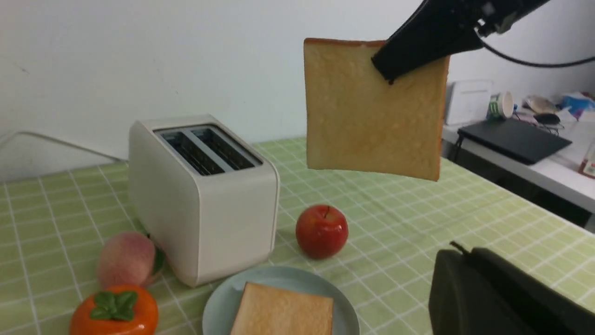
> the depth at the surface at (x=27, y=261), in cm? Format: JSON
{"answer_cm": 52.8}
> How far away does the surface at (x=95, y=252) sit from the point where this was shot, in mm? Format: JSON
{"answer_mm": 553}
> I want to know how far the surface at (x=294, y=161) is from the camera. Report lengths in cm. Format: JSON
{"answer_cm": 91.0}
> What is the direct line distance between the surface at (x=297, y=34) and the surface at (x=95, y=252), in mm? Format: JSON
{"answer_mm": 577}
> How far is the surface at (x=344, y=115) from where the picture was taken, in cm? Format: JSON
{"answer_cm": 37.5}
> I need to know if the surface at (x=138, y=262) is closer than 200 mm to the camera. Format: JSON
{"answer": false}
